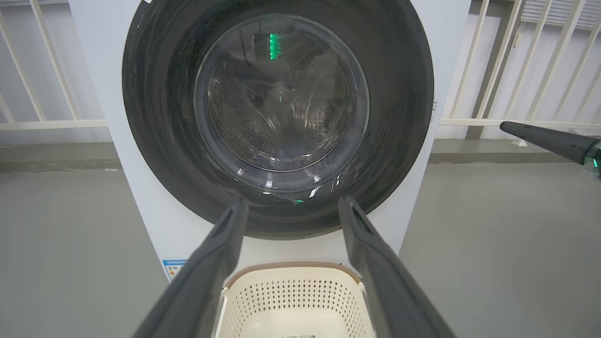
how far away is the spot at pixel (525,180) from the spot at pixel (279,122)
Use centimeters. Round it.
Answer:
Best guess: 136 cm.
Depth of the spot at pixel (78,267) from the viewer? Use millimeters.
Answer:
Close to 615 mm.
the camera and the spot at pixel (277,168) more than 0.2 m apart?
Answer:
Yep.
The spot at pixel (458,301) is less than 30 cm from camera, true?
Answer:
Nope.
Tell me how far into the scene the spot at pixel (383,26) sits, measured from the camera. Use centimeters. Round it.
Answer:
The depth is 30 cm.
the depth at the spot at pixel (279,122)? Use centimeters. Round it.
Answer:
About 41 cm.
